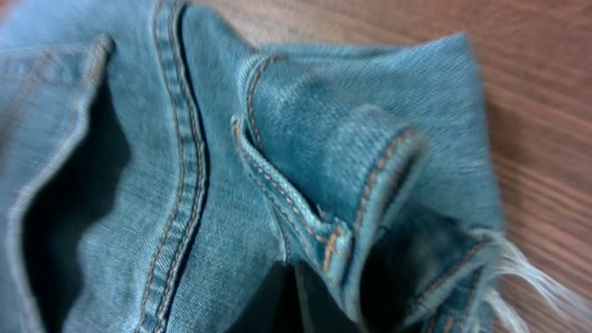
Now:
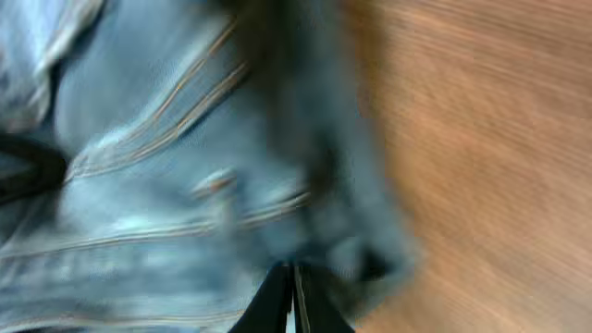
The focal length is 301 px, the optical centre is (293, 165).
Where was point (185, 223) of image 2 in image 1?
out of view
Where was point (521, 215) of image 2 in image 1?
out of view
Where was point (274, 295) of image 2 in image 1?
on the gripper
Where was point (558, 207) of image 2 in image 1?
out of view
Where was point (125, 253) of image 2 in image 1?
out of view
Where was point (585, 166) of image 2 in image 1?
out of view
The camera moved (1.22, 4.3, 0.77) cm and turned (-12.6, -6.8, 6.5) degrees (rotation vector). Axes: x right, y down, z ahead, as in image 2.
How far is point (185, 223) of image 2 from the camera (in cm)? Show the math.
In image 1: out of view, so can't triangulate
Depth by eye ~ 14.8 cm
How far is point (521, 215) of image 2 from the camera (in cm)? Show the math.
In image 1: out of view, so can't triangulate
Depth by eye ~ 9.0 cm
